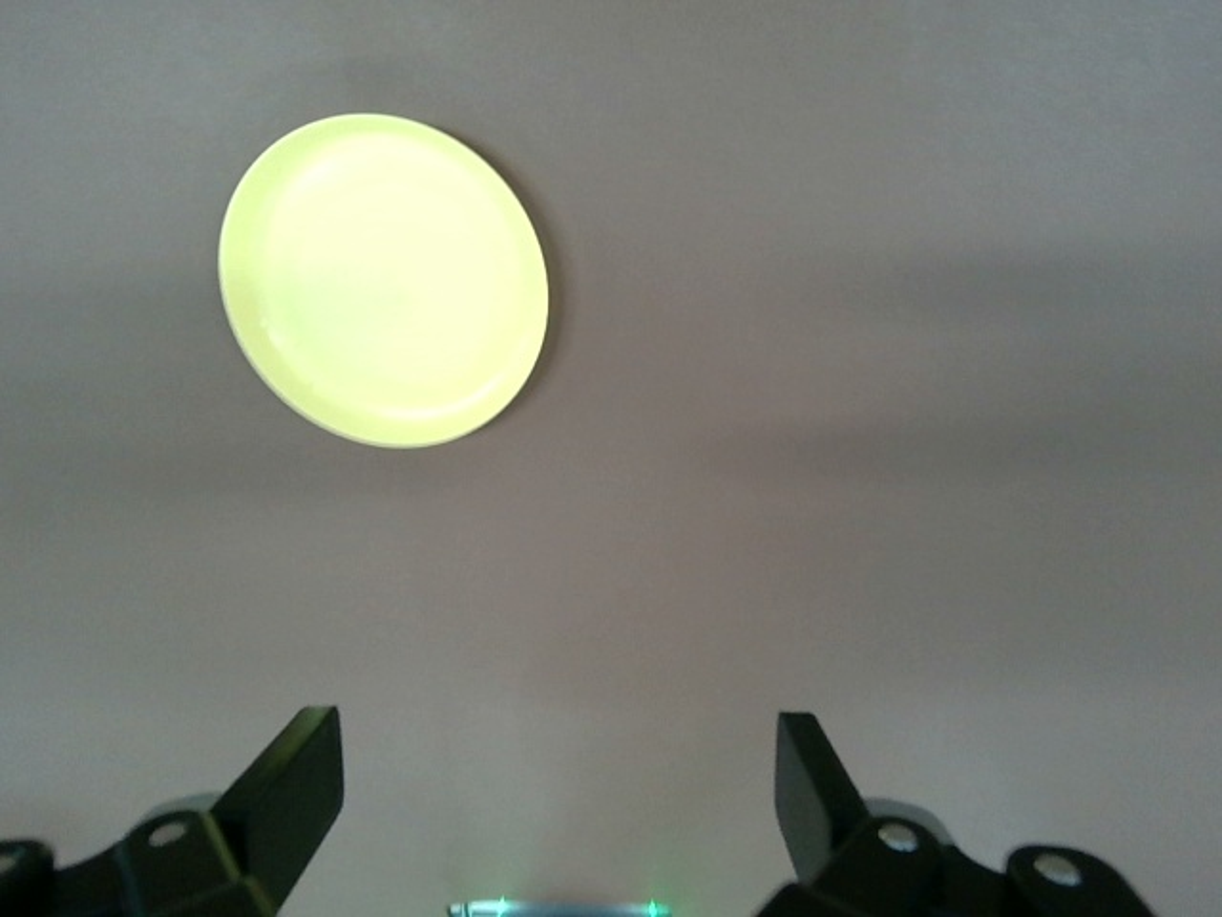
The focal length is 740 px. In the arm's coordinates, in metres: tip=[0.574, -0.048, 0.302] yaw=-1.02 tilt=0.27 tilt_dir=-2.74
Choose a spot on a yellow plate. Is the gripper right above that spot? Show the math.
Yellow plate: pixel (384, 279)
Where the gripper would land: (612, 372)
Gap right in the image ≈ -0.130 m
Gap up in the image ≈ 0.058 m
Image right, in the arm's axes = (cos(yaw), sin(yaw)) = (cos(-1.02), sin(-1.02)) = (0.523, -0.852)
Image up, in the arm's axes = (-sin(yaw), cos(yaw)) = (0.852, 0.523)
Move = gap right × image right + gap up × image up = -0.130 × (0.523, -0.852) + 0.058 × (0.852, 0.523) = (-0.019, 0.141) m
Goal = tip + move = (0.574, -0.048) + (-0.019, 0.141) = (0.555, 0.093) m
Length of the move = √((-0.019)² + 0.141²) = 0.142 m
Lined up (within 0.02 m)? 0.142 ≥ 0.02, so no
